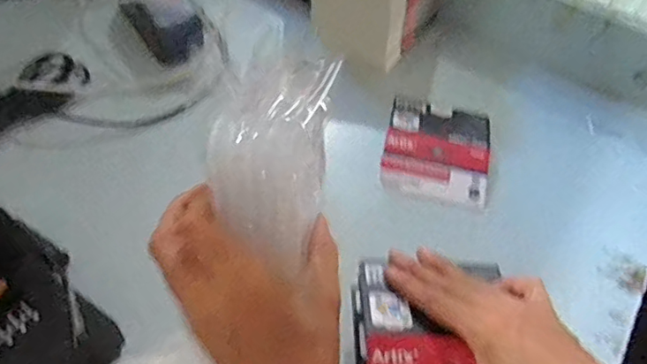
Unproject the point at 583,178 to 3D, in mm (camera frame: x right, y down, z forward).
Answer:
(258, -4, 550)

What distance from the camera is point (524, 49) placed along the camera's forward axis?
0.624 meters

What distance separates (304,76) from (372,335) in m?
0.331

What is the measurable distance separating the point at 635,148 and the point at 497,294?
329mm

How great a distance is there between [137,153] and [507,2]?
1.397 feet

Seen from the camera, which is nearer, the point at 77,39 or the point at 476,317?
the point at 476,317

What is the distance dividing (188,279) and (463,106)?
39.8cm

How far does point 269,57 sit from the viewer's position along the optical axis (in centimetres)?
60.8

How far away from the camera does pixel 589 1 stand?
22.77 inches

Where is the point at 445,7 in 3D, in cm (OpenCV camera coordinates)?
(13.9, -19.9, 63.2)

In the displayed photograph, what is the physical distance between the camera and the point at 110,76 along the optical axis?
0.567 metres

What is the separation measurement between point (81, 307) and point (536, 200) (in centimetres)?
40.3

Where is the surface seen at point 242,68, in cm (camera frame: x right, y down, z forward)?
(-8.8, -12.3, 60.1)

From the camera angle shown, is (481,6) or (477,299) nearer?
(477,299)

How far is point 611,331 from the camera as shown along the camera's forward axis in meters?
0.441

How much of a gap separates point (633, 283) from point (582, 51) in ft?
0.861

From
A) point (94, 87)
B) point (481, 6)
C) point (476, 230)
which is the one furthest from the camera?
point (481, 6)

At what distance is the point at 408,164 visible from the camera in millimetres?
522

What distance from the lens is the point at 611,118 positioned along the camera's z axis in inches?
23.34

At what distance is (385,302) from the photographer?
0.363m

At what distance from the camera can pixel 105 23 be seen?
62.4 centimetres

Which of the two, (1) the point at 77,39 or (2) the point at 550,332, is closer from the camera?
(2) the point at 550,332

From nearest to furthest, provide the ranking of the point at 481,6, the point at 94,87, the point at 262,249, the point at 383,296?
the point at 262,249
the point at 383,296
the point at 94,87
the point at 481,6
